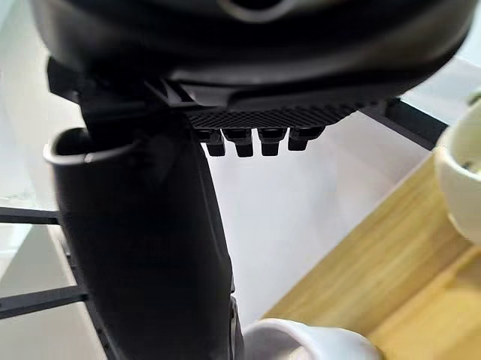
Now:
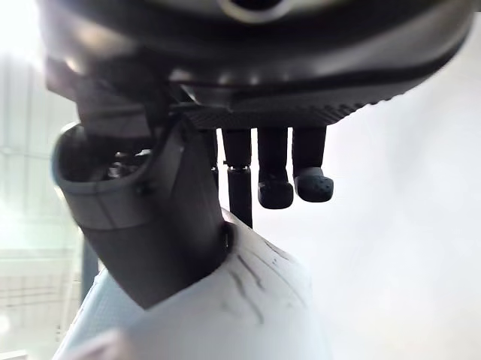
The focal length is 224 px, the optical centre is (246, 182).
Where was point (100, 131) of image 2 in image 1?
moved
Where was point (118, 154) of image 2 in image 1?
moved
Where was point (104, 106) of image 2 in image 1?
on the gripper
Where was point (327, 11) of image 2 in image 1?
on the gripper
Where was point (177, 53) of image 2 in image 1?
on the gripper
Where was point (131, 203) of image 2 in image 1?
on the gripper
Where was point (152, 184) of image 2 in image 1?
on the gripper
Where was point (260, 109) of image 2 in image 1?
on the gripper
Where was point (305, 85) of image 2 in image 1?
on the gripper
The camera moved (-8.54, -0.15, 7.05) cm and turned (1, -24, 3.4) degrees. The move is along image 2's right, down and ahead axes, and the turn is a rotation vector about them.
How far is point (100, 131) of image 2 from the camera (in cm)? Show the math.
Same point in image 1: it moved, so can't triangulate
Depth by eye ~ 5.1 cm
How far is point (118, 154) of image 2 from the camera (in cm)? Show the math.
Same point in image 1: it moved, so can't triangulate
Depth by eye ~ 5.4 cm
